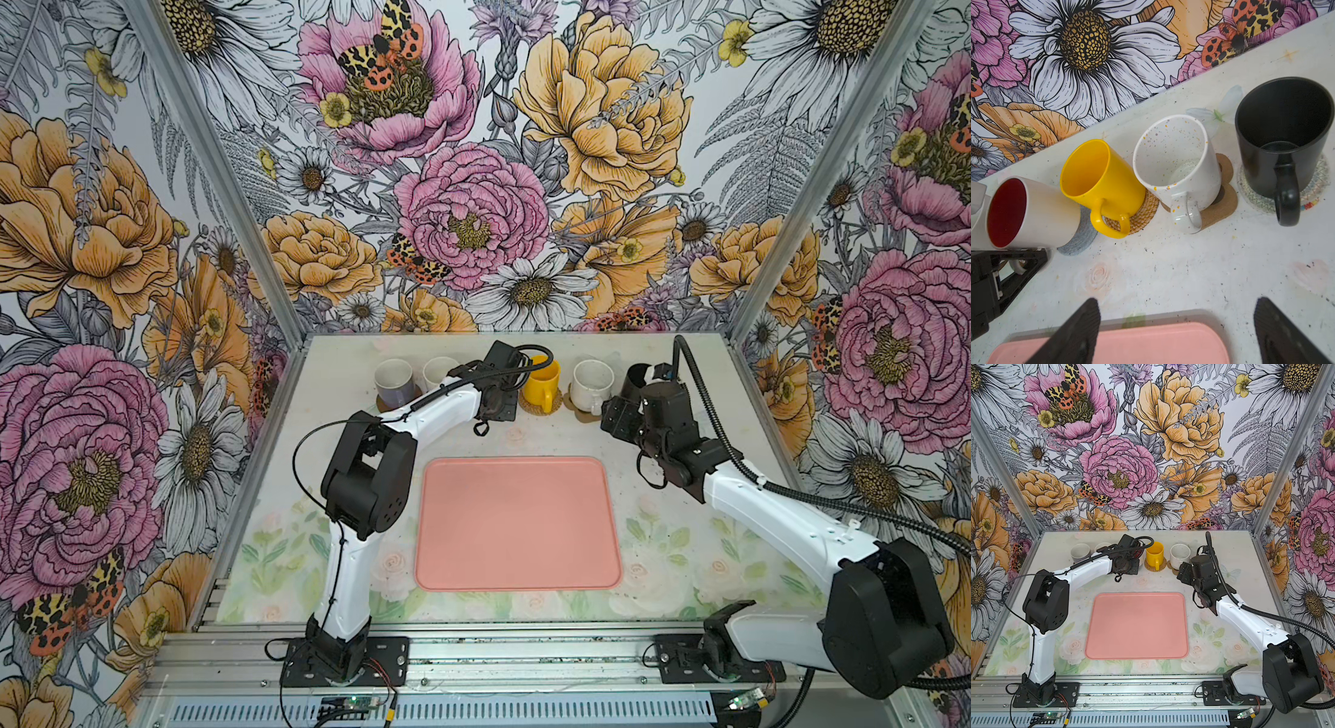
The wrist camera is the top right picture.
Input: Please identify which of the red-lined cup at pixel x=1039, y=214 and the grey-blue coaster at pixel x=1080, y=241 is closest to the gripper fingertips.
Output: The red-lined cup.
